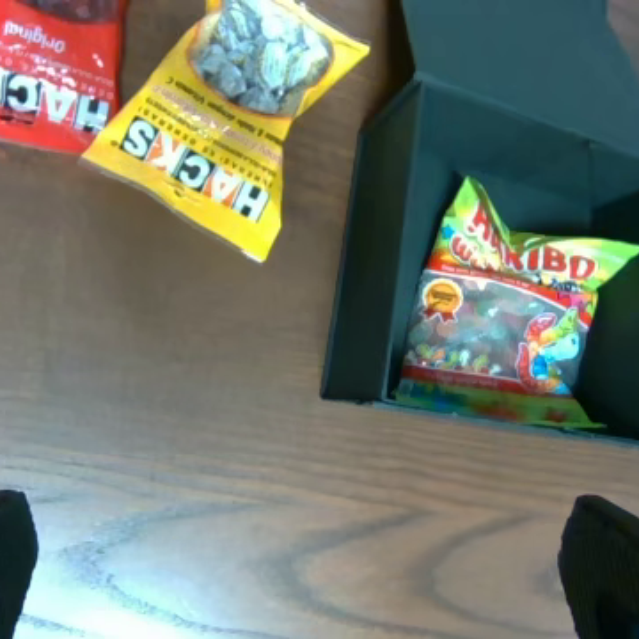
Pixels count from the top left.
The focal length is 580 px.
[request] Does dragging the box located at (524, 112) rightward take it away from the middle of the image?
1) yes
2) no
[reply] 1)
[request] Suppose the packet located at (504, 311) gets bumped leftward in the photo. Does that move it toward the centre?
1) yes
2) no
[reply] 1)
[request] Should someone behind the camera, looking the same way, grab the box located at (524, 112) with their right or left hand if they want to reach across their body?
1) left
2) right
[reply] 1)
